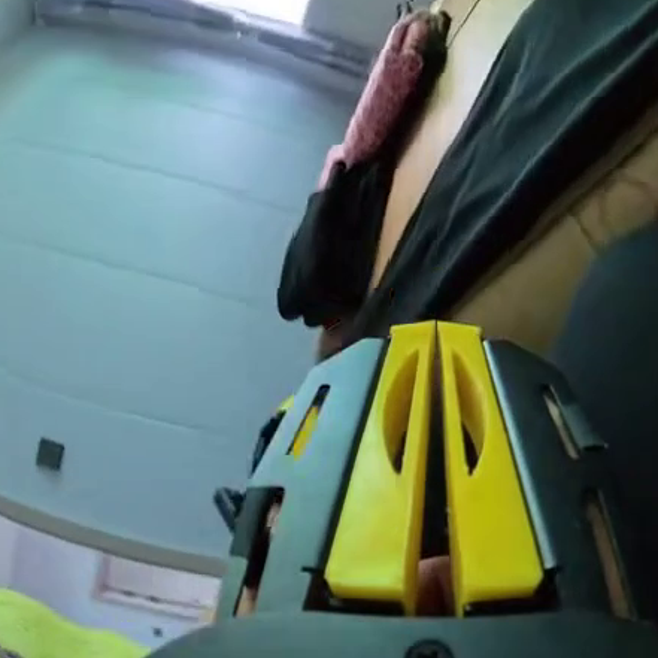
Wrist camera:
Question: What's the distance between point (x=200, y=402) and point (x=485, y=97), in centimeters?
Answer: About 146.6cm

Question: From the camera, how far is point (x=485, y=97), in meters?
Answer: About 0.373m

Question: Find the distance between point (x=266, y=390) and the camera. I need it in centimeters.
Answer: About 165.8cm

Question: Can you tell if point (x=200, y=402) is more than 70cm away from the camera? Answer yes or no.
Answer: Yes

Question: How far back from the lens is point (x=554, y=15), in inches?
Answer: About 10.0in

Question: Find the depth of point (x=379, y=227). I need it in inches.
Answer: About 35.5in

